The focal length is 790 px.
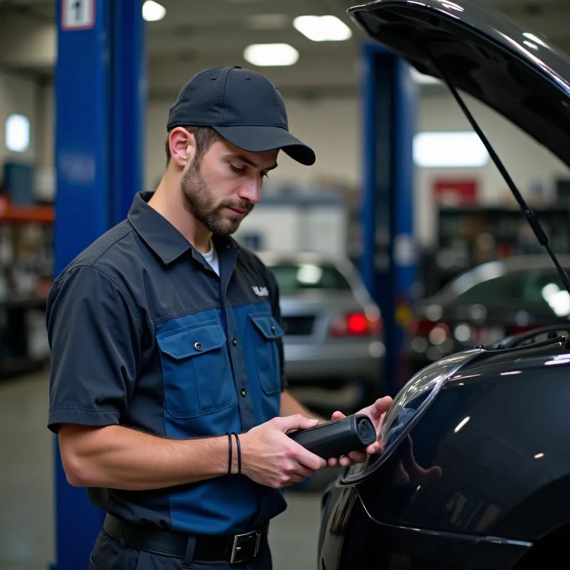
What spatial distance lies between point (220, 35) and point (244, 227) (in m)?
3.36

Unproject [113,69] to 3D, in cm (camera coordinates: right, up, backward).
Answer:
(-64, 81, -297)

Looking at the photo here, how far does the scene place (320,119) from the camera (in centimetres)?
1742

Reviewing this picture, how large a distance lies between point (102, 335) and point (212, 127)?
1.63 feet

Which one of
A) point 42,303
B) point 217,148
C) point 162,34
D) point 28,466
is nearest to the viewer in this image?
point 217,148

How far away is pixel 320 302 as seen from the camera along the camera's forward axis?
6.32m

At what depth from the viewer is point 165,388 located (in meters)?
1.62

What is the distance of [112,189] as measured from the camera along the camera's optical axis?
301 centimetres

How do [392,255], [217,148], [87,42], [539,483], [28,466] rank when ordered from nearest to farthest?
[539,483] → [217,148] → [87,42] → [28,466] → [392,255]

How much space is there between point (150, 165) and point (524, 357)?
16.4 meters

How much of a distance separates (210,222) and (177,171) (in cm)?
14

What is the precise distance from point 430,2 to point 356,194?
14.5m

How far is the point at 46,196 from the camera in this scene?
41.3 feet

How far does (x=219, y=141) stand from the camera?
5.50 feet

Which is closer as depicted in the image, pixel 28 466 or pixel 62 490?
pixel 62 490

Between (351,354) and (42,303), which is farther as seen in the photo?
(42,303)

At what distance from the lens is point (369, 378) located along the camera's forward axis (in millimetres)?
6375

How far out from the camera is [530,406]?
1.43 metres

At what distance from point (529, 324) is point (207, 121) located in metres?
3.97

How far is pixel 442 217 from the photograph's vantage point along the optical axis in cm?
1309

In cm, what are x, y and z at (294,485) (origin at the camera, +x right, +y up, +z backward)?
(6, -128, -503)

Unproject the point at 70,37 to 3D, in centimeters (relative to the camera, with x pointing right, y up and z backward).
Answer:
(-76, 87, -279)

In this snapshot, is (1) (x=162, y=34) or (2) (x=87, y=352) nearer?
(2) (x=87, y=352)
